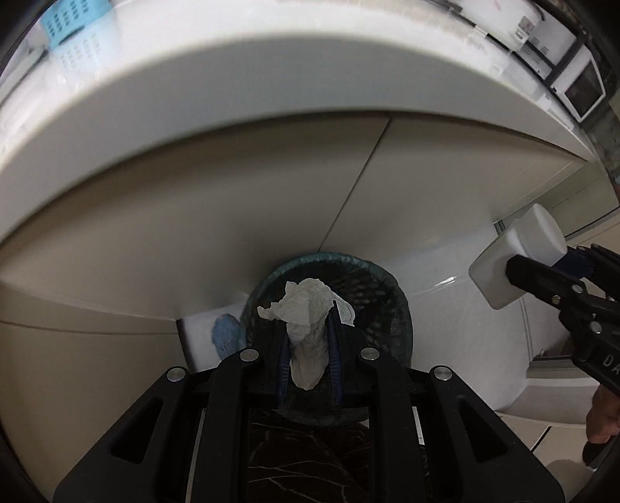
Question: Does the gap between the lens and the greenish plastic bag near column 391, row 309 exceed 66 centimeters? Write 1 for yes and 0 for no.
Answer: 0

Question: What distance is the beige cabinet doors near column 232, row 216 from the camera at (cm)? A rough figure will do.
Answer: 19 centimeters

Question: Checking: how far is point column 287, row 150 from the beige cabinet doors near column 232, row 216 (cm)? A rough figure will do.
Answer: 8 centimeters

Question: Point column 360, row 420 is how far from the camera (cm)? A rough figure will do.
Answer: 30 centimeters

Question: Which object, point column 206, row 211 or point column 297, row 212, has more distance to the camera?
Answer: point column 297, row 212

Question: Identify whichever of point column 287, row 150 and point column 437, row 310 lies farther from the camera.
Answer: point column 437, row 310

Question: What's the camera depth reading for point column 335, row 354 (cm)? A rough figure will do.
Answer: 8 centimeters

